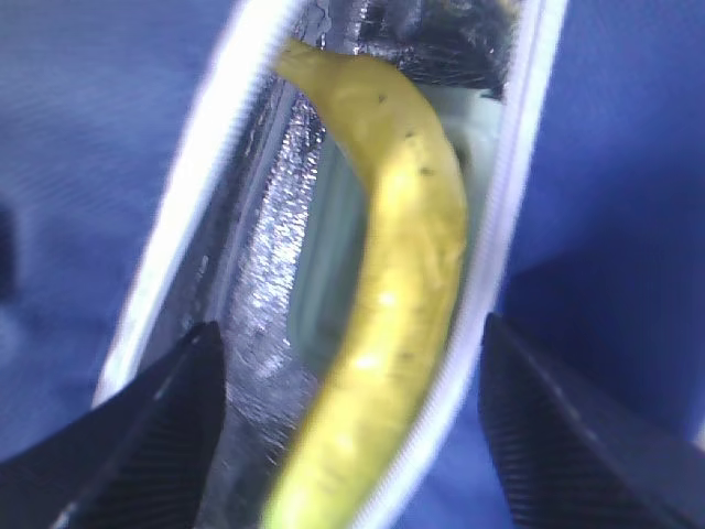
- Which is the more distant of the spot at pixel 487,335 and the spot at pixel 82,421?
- the spot at pixel 487,335
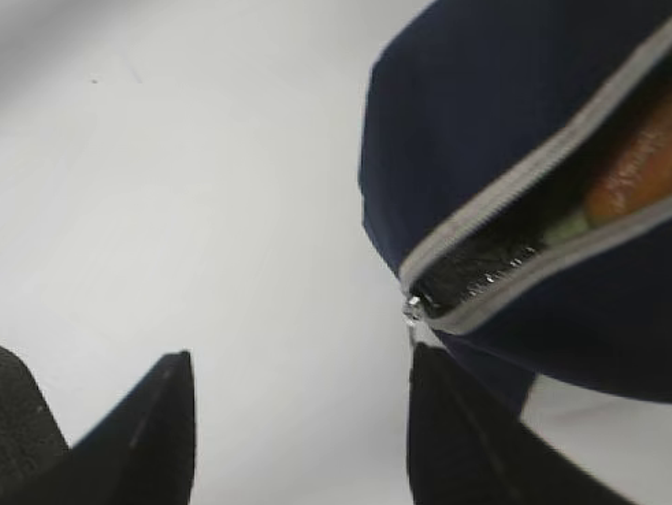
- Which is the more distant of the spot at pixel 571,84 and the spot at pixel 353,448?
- the spot at pixel 353,448
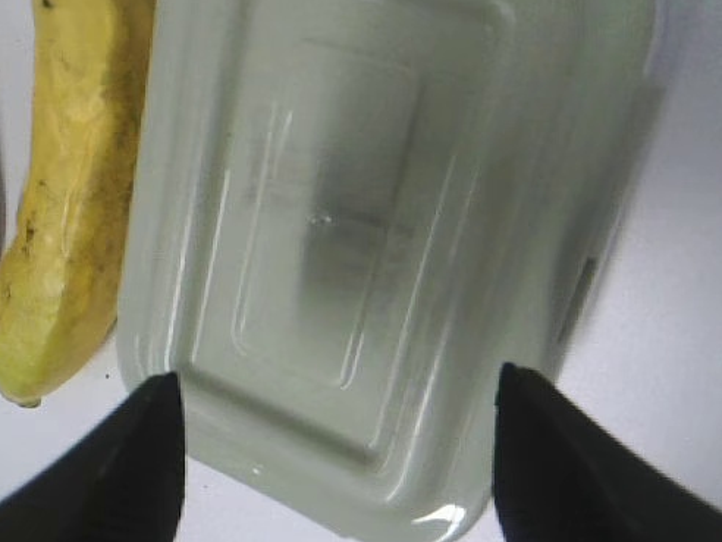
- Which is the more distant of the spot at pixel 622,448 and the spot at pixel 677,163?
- the spot at pixel 677,163
